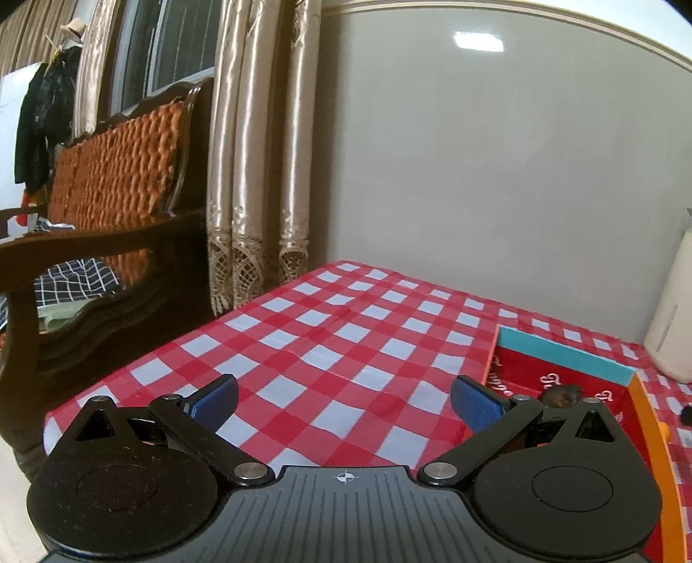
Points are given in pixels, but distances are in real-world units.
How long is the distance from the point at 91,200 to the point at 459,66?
1176mm

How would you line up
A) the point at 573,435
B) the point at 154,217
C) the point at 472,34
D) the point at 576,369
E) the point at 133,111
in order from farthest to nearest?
the point at 133,111, the point at 154,217, the point at 472,34, the point at 576,369, the point at 573,435

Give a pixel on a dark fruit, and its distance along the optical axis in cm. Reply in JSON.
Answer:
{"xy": [562, 396], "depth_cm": 23.2}

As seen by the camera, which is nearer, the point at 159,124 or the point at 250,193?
the point at 250,193

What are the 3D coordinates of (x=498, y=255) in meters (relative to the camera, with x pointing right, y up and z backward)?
(0.261, 0.076, -0.509)

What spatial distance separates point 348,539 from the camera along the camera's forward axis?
4.3 centimetres

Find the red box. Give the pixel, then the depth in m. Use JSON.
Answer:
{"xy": [562, 360], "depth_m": 0.259}

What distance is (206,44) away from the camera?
0.933 metres

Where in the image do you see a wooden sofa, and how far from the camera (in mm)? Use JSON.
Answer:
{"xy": [109, 181], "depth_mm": 767}

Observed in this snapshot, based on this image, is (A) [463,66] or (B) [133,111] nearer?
(A) [463,66]

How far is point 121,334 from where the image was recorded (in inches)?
21.39

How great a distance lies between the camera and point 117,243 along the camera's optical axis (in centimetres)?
47.2

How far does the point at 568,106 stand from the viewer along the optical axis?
362 millimetres

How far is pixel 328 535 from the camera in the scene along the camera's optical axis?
44 mm

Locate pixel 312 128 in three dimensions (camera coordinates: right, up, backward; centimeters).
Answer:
(-6.3, 31.9, -54.4)

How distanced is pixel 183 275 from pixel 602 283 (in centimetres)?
82.4

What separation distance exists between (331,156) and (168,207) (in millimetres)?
377

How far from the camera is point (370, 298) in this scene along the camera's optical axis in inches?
17.92

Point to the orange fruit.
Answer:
(664,431)

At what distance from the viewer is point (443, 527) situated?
0.044 metres

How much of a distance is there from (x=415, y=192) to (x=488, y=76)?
0.258 meters
